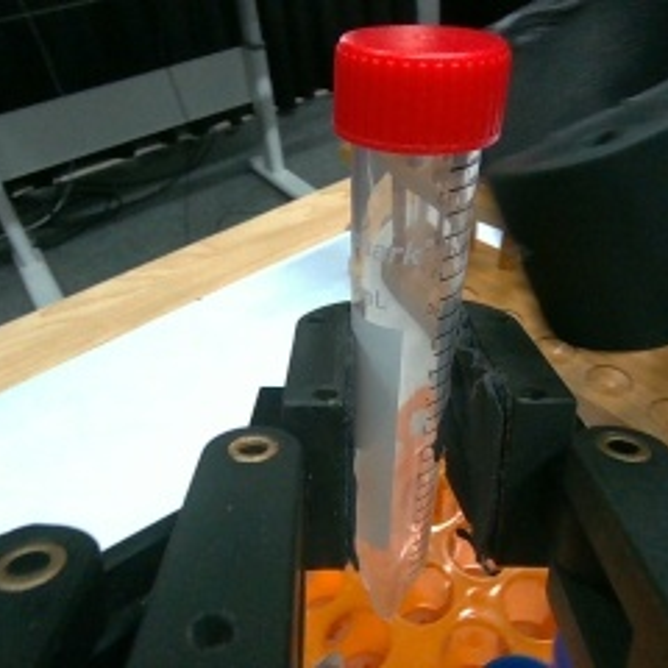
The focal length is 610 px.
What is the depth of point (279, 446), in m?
0.068
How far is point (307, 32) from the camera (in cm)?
218.5
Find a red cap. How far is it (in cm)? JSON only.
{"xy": [421, 76], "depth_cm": 5.8}
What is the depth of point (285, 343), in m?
0.331
